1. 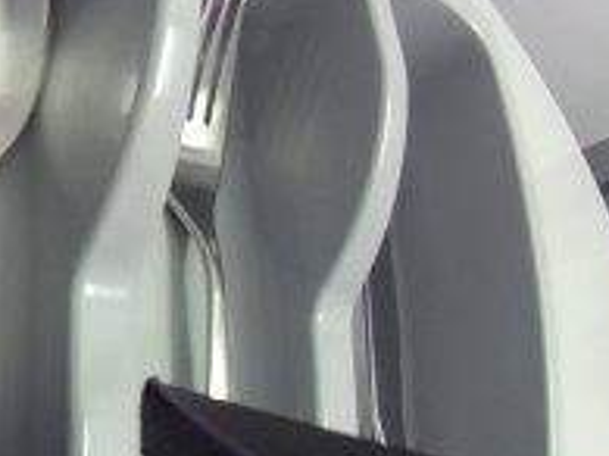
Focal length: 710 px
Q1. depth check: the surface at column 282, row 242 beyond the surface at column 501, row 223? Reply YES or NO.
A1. NO

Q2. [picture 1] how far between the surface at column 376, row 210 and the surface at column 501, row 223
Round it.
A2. I'd say 2 inches.

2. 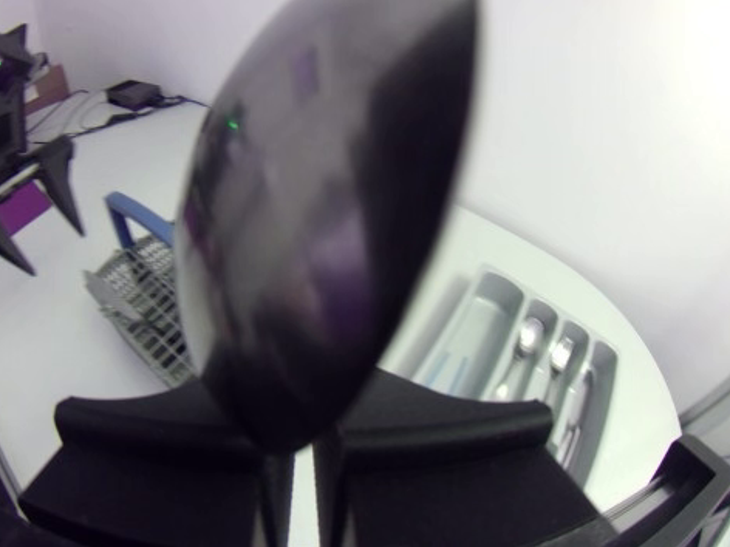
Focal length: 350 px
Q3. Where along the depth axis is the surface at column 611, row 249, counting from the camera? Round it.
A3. About 23 inches from the camera.

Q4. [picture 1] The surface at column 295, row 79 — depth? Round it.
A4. Close to 8 inches.

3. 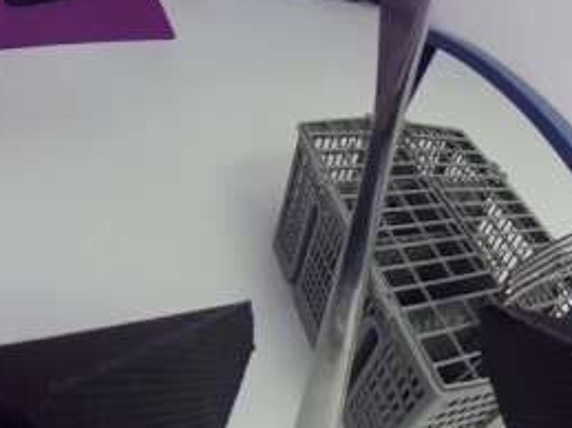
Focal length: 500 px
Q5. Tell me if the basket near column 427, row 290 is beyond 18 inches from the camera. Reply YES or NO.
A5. NO

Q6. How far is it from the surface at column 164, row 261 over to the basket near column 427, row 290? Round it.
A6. ~9 inches

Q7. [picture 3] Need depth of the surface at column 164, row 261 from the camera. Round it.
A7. Roughly 15 inches from the viewpoint.

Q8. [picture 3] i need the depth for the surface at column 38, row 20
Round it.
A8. About 26 inches.

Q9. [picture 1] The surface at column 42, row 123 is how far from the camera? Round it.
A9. The camera is 6 inches from the surface at column 42, row 123.

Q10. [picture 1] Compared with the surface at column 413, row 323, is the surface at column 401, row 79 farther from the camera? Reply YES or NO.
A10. NO

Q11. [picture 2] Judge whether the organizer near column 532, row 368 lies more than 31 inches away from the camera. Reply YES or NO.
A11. NO

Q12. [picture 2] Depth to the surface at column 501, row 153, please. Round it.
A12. Maybe 24 inches.

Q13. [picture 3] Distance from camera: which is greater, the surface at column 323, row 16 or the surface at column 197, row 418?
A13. It would be the surface at column 323, row 16.

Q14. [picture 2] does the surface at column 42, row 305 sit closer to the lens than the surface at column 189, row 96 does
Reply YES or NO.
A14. YES

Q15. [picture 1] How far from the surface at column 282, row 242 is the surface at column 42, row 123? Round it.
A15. Around 3 inches.

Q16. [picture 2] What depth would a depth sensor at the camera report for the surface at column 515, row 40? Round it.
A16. Maybe 18 inches.

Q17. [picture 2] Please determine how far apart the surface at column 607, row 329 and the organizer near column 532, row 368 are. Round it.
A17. 9 inches or so.

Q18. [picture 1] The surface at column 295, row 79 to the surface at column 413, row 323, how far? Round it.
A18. Close to 3 inches.

